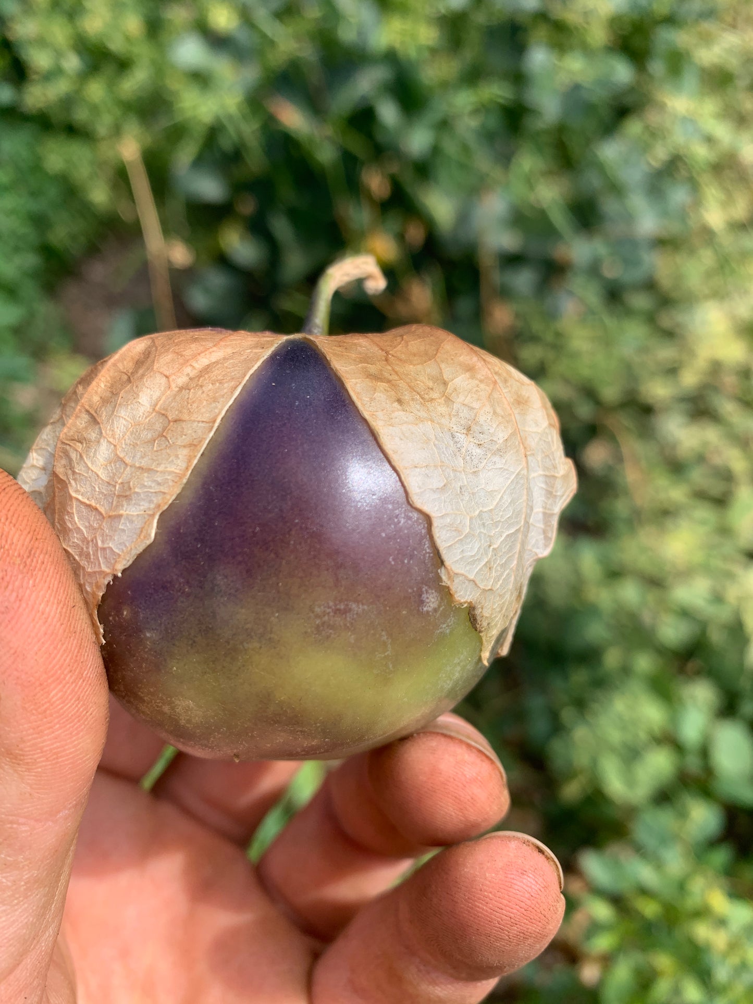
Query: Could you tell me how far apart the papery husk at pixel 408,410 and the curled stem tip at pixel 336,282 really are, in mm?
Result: around 31 millimetres
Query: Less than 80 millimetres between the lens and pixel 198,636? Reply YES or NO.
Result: NO
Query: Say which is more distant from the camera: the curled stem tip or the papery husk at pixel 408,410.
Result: the curled stem tip
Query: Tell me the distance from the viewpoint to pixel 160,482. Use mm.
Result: around 128 millimetres
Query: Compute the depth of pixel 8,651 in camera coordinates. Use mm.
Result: around 120 millimetres
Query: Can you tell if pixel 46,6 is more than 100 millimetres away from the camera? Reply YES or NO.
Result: YES
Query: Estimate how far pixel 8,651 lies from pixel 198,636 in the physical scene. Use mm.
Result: around 20 millimetres
